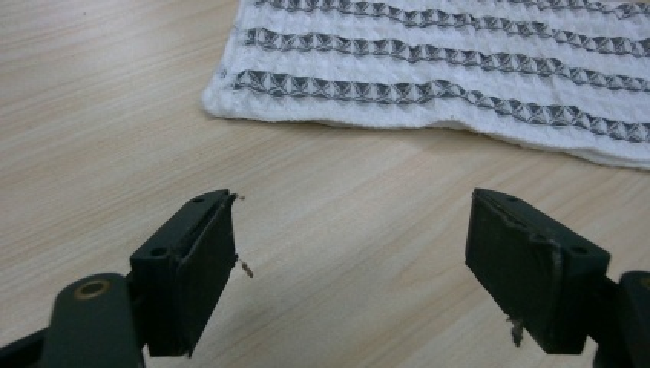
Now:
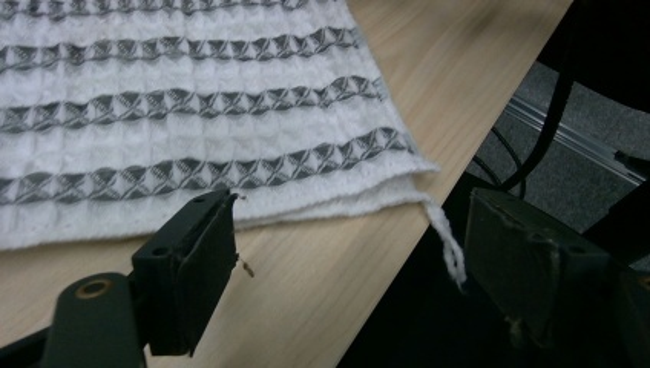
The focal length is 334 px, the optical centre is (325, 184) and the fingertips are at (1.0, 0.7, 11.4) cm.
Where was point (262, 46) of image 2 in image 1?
[600, 43]
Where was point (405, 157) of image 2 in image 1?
out of view
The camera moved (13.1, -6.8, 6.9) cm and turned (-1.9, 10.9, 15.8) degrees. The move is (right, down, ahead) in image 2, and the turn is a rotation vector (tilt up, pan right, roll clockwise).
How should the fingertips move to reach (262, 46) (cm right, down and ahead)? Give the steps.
Match in image 1: (600, 43)
Lens distortion: small
Corrected for the turn = (600, 43) rotated by (1.9, -10.9, -15.8) degrees = (468, -9)
Parallax in x = 468 - 262 = 206 px
Pixels from centre = 468 - 325 = 143 px
Depth = (focal length × move right - pixels from centre × move ahead) / parallax = (334 × 13.1 - 143 × 6.9) / 206 = (4375.4 - 986.7) / 206 = 3388.7 / 206 = 16.4 cm
Right of the camera = (x - centre x) × depth / focal length = (262 - 325) × 16.4 / 334 = -3.1 cm
Down from the camera = (y - centre y) × depth / focal length = (46 - 184) × 16.4 / 334 = -6.8 cm
From the fingertips = (right, down, depth) - fingertips = (-3.1, -6.8, 16.4) - (1.0, 0.7, 11.4) = (-4.1, -7.5, 5.0) cm
Between the fingers? no
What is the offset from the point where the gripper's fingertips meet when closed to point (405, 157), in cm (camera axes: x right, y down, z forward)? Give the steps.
Match in image 1: out of view, so can't triangulate
Estimated depth ≈ 13.4 cm
Right of the camera = (x - centre x) × depth / focal length = (405 - 325) × 13.4 / 334 = 3.2 cm
Down from the camera = (y - centre y) × depth / focal length = (157 - 184) × 13.4 / 334 = -1.1 cm
From the fingertips = (right, down, depth) - fingertips = (3.2, -1.1, 13.4) - (1.0, 0.7, 11.4) = (2.2, -1.8, 2.0) cm
Between the fingers? no
